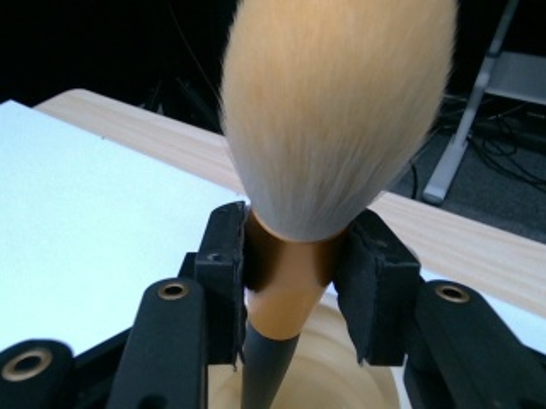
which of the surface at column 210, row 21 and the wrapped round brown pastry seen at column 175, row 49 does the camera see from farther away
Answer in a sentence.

The camera can't see the wrapped round brown pastry from here.

Say whether the surface at column 512, row 65 sits closer to the lens than the makeup brush seen at column 319, row 171 does.

no

The surface at column 258, row 329 is it farther from camera than the surface at column 534, row 261?

no

